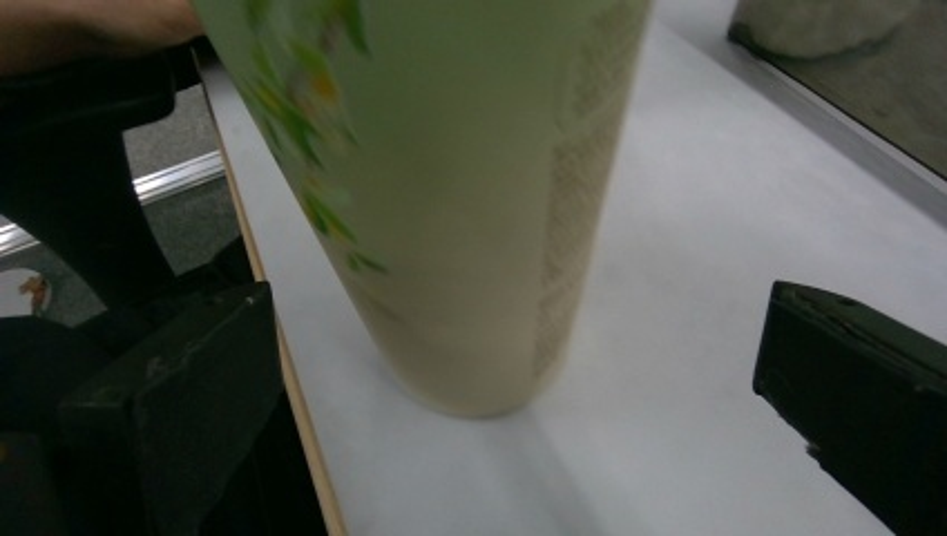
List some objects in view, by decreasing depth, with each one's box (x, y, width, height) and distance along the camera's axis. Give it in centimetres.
- black office chair: [0, 47, 197, 259]; 35.2 cm
- green paper cup: [197, 0, 451, 415]; 7.6 cm

